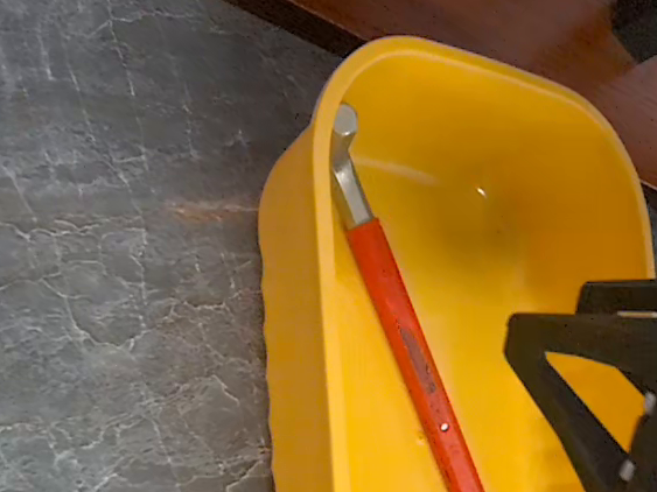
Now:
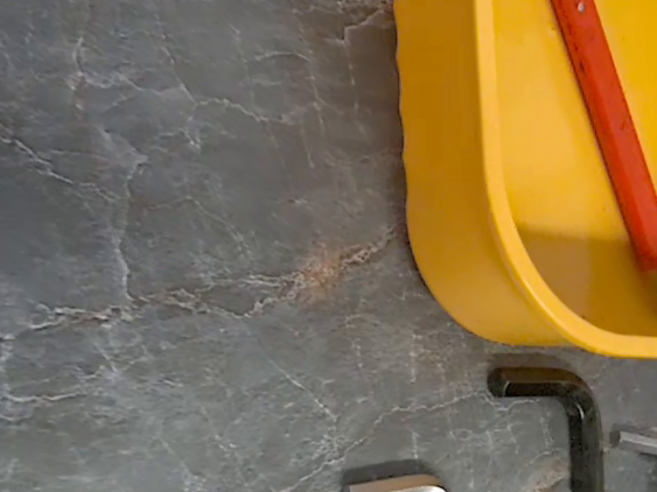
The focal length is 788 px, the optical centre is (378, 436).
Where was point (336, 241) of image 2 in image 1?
out of view
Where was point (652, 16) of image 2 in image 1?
[510, 402]
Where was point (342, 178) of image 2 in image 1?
out of view
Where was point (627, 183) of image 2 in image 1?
out of view
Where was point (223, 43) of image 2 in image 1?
out of view
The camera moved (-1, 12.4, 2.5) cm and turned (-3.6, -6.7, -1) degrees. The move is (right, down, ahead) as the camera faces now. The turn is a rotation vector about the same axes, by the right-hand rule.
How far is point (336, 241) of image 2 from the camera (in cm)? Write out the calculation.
In image 1: out of view, so can't triangulate
Depth by eye ≈ 25.5 cm
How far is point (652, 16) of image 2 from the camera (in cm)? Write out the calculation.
In image 1: (510, 402)
Lens distortion: small, but non-square pixels can throw off triangulation
Depth by eye ≈ 31.9 cm
